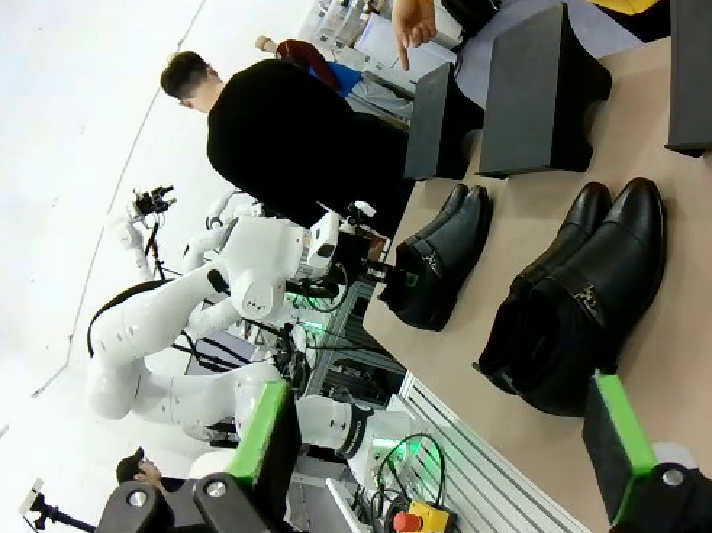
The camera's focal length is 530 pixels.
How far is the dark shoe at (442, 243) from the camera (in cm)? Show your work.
Actual size ≈ 25.0 cm
Edge pixels: (404, 321), (467, 193)
Apparent size = √((467 - 404)² + (321 - 193)²) = 143 px
Distance = focal length × actual size / apparent size = 530 × 25.0 / 143 = 92.7 cm
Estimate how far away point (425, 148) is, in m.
1.101
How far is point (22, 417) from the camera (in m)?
3.480
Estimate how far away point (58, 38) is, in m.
4.232
